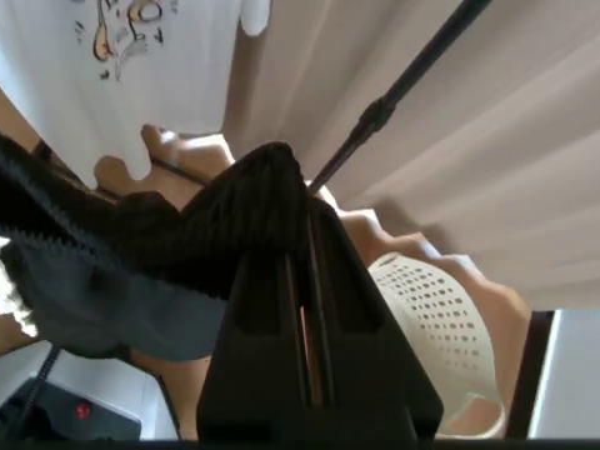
Prompt: camera distance: the spot at column 95, row 130 less than the spot at column 229, row 123? Format: JSON
Response: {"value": true}

Prompt: Going by depth from the camera, is the spot at column 93, row 99 the nearer one relative to the spot at column 478, row 326? Format: JSON
Response: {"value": true}

Prompt: Is the spot at column 6, row 328 at a shallower depth than the spot at column 488, row 136? Format: JSON
Response: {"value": false}

Prompt: Estimate the camera's range to the spot at column 255, row 94. (Unit: cm) Format: JSON
Response: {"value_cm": 92.2}

Prompt: In the actual world, the spot at column 6, row 328 is how far from the spot at column 229, row 123, in cm? Format: JSON
Response: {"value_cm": 82.9}

Prompt: How long would a straight line from the spot at column 93, row 99 to the spot at column 95, row 130 be, in cm? Format: JSON
Response: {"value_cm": 12.1}

